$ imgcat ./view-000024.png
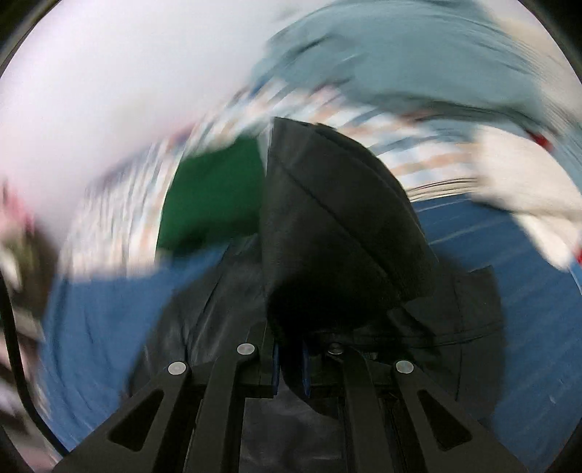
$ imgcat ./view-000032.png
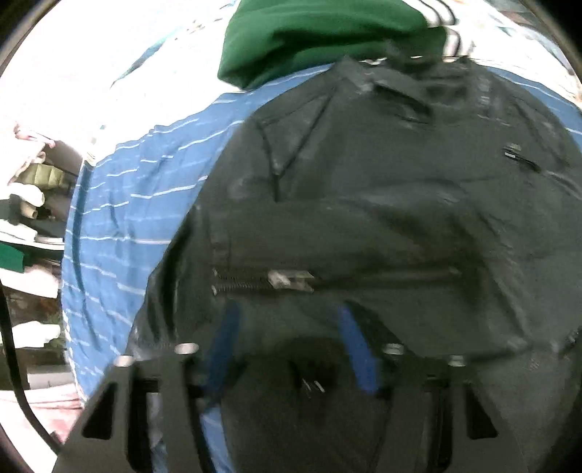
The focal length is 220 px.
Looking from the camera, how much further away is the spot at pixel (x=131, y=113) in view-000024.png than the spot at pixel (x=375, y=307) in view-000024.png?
561 millimetres
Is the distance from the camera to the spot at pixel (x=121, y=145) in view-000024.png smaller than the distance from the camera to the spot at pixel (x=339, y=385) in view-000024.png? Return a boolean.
false
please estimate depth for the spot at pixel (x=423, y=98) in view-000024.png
344 millimetres
